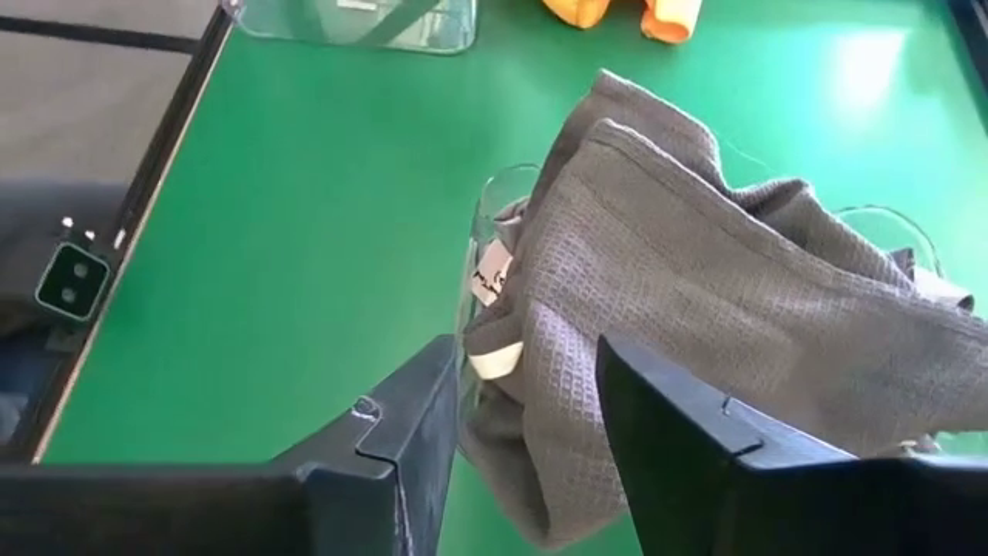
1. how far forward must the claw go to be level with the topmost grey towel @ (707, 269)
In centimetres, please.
~12.6 cm
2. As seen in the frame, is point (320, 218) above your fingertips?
yes
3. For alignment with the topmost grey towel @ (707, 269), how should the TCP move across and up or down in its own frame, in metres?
0.090 m to the right, then 0.023 m down
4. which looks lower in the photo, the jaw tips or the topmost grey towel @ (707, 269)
the jaw tips
